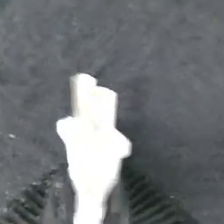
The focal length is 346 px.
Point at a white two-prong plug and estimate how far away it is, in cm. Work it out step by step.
Location: (92, 149)
Edges: (66, 158), (131, 147)
Apparent size = √((131 − 66)² + (158 − 147)²) = 66 px
Actual size ≈ 2.1 cm
Distance from the camera = focal length × actual size ÷ apparent size = 346 × 2.1 ÷ 66 = 11.0 cm
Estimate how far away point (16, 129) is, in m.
0.113
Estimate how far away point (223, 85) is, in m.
0.105
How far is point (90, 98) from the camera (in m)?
0.105
